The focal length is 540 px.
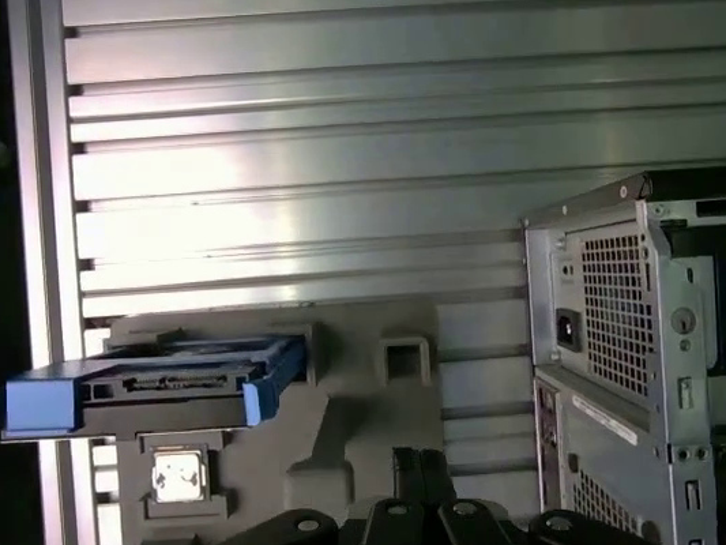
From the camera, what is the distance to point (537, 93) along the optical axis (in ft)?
1.199

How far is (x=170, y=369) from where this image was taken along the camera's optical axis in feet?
0.734

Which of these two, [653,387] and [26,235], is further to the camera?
[26,235]

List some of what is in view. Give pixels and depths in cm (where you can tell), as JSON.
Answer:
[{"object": "disk", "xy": [158, 375], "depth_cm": 21.9}, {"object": "grey fixture", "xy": [346, 409]}]

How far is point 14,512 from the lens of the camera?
48.20 inches

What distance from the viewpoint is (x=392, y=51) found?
367mm

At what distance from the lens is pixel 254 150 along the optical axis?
1.213 ft

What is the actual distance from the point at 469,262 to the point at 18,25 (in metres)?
0.346

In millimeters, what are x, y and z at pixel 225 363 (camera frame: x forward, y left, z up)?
(239, 60, -40)

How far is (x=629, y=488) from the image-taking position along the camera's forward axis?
0.227m

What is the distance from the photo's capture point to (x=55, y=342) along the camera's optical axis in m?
0.375

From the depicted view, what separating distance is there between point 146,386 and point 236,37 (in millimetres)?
257

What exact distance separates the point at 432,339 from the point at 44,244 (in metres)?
0.272

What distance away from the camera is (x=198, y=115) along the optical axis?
370 mm

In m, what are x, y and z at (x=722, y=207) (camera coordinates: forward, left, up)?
(0.198, -0.138, 0.025)

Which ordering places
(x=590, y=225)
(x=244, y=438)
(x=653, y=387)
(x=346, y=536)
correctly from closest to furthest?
(x=346, y=536), (x=653, y=387), (x=590, y=225), (x=244, y=438)

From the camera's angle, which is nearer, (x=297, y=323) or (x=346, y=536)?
(x=346, y=536)

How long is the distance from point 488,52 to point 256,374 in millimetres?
274
